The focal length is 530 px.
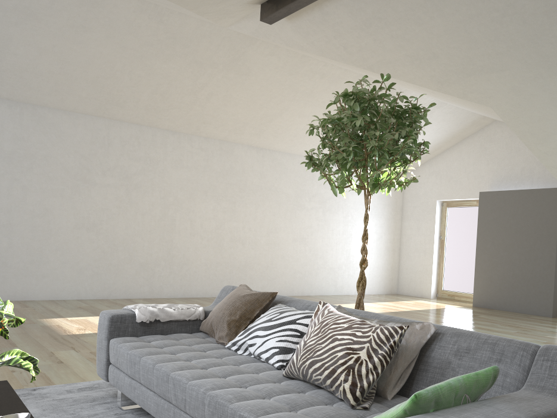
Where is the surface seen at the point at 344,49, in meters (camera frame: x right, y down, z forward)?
(0.79, -1.87, 6.40)

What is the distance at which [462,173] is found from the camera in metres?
10.9

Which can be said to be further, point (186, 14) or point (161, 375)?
point (186, 14)

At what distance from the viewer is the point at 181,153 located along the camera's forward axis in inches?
359

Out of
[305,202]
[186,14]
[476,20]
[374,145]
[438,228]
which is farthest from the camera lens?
[438,228]

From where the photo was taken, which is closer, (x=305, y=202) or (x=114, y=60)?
(x=114, y=60)

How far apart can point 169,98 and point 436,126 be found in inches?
200

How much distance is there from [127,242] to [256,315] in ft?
19.7

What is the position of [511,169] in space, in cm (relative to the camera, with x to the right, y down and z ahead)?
(447, -76, 996)

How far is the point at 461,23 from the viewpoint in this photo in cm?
525

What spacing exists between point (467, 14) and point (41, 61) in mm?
5163

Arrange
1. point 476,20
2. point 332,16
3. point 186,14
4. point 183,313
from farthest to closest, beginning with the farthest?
point 186,14
point 332,16
point 476,20
point 183,313

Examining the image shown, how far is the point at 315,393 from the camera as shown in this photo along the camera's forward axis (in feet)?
6.70

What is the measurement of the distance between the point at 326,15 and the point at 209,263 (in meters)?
4.88

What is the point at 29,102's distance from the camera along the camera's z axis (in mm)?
7813

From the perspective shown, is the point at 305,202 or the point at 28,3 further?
the point at 305,202

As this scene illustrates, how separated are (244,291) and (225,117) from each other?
6077 mm

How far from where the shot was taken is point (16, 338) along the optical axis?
4.95 metres

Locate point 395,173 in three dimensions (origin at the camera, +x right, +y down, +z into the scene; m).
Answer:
(0.68, -0.21, 3.06)

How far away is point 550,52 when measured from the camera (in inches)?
201

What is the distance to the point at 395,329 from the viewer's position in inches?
78.2

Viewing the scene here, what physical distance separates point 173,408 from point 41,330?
365 centimetres

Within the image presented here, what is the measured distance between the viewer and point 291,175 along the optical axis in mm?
10390
